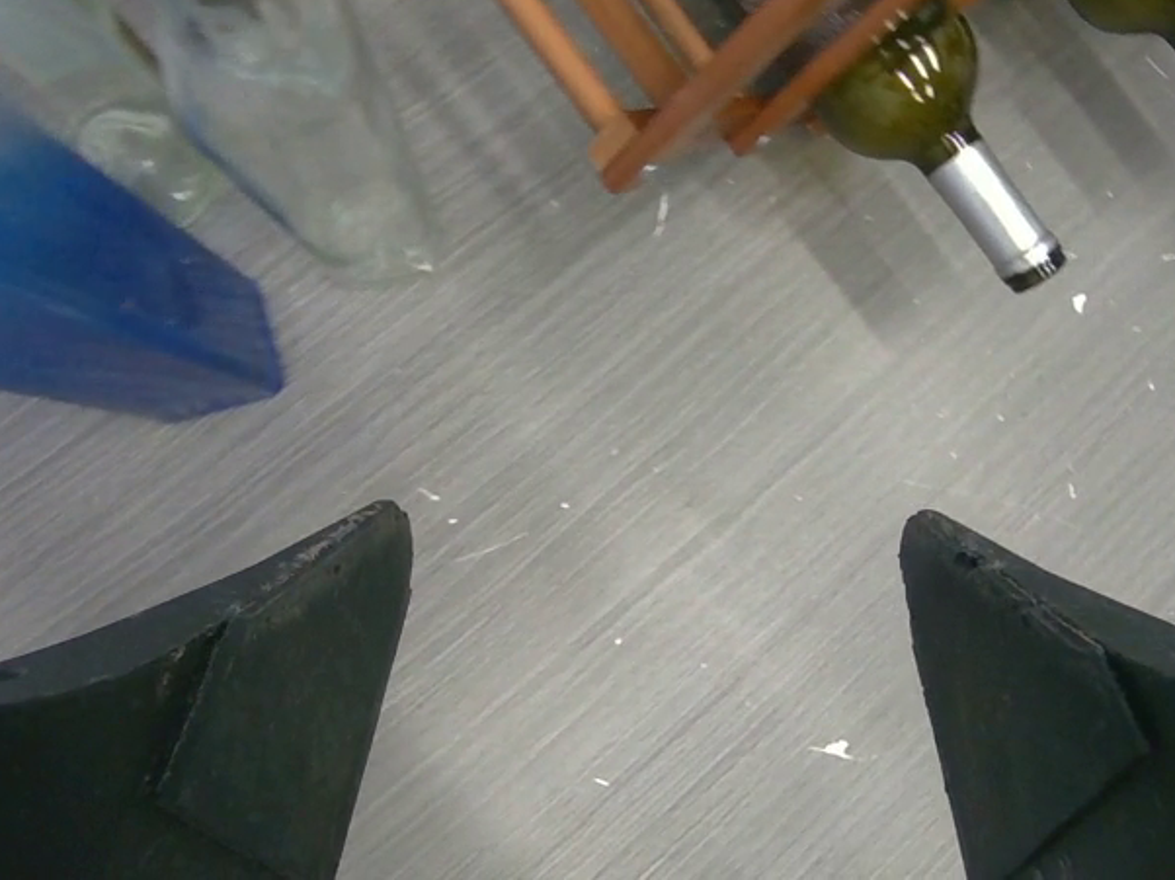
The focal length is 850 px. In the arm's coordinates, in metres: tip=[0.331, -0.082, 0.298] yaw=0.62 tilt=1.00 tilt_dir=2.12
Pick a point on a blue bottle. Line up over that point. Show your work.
Blue bottle: at (34, 295)
Where the gripper would land: (594, 520)
Gap right in the image ≈ -0.156 m
Gap up in the image ≈ 0.059 m
Image right, in the arm's axes = (cos(yaw), sin(yaw)) = (cos(0.62), sin(0.62)) = (0.814, 0.581)
Image up, in the arm's axes = (-sin(yaw), cos(yaw)) = (-0.581, 0.814)
Move = gap right · image right + gap up · image up = -0.156 · (0.814, 0.581) + 0.059 · (-0.581, 0.814) = (-0.161, -0.043) m
New position = tip + move = (0.331, -0.082) + (-0.161, -0.043) = (0.170, -0.125) m
Distance to move = √((-0.161)² + (-0.043)²) = 0.167 m
Lined up before the move (within 0.02 m)? 0.167 ≥ 0.02, so no
